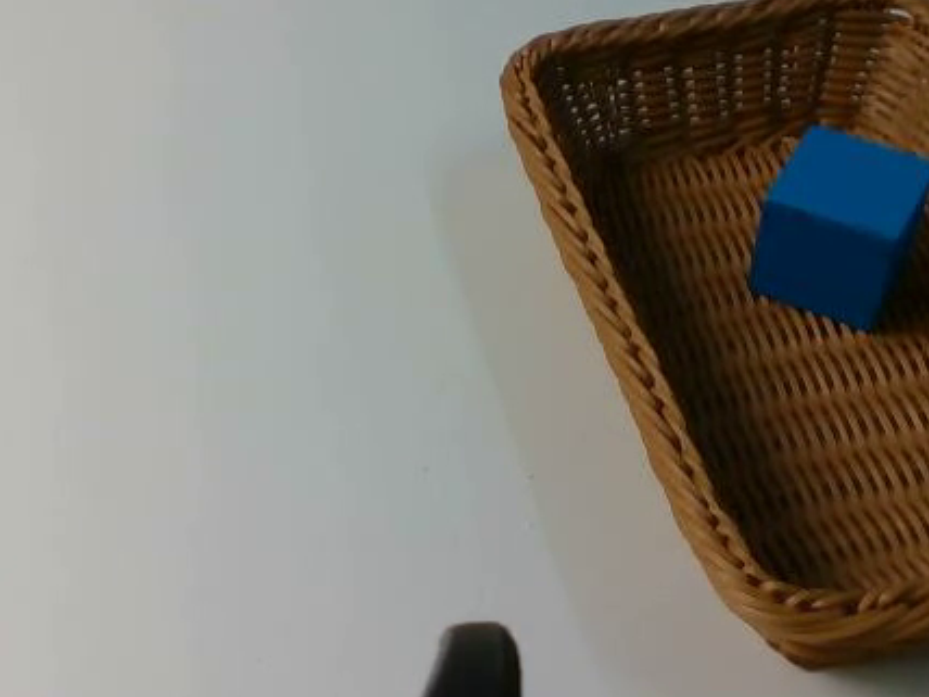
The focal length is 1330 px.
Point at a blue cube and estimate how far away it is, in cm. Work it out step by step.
Pixel: (843, 209)
Endpoints: (807, 308), (866, 143)
Apparent size = √((866 − 807)² + (308 − 143)²) = 175 px
Real size ≈ 6.8 cm
Depth = focal length × real size / apparent size = 1330 × 6.8 / 175 = 51.7 cm
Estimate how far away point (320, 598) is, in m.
0.463
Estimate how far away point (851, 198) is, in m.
0.501
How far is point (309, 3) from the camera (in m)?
0.713
